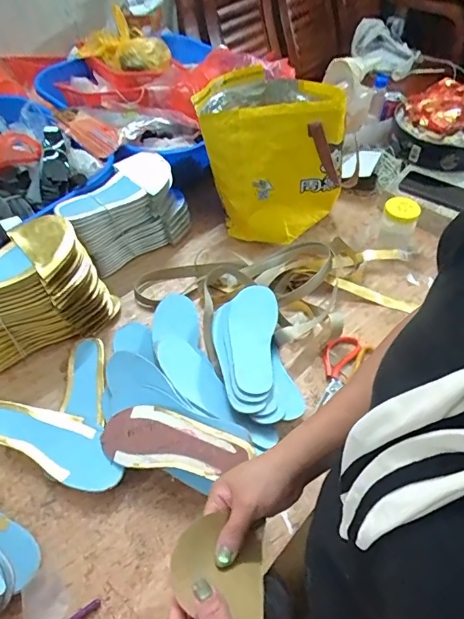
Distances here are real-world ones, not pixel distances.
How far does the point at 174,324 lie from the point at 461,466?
67.7cm

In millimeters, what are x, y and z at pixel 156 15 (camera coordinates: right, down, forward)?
(-256, -1002, 1539)

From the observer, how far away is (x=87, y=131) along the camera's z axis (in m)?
1.016

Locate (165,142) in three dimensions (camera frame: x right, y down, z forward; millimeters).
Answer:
(-153, -385, 1044)

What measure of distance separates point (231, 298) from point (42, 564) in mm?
526

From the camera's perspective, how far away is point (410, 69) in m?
2.439

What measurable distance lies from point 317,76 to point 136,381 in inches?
88.79

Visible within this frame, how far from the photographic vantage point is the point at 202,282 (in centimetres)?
94.0

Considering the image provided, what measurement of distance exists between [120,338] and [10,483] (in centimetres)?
27.0

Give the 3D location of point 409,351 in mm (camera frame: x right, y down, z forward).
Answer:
(100, 24, 255)

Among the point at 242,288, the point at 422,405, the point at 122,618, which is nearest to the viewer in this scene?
the point at 422,405

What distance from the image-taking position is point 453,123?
3.735 ft

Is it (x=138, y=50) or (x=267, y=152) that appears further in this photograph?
(x=138, y=50)

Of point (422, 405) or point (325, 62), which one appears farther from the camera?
point (325, 62)

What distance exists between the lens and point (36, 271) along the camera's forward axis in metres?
0.726

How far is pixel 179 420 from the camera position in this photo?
64.6cm

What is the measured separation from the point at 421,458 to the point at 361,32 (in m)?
2.823

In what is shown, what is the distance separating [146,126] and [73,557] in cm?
86.4

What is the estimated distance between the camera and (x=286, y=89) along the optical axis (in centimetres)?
103.1

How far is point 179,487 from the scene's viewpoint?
0.672 meters

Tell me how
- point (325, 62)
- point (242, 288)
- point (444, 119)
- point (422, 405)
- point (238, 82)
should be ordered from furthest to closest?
point (325, 62), point (444, 119), point (238, 82), point (242, 288), point (422, 405)

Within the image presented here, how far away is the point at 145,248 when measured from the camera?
39.64 inches

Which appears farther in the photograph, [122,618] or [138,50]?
[138,50]
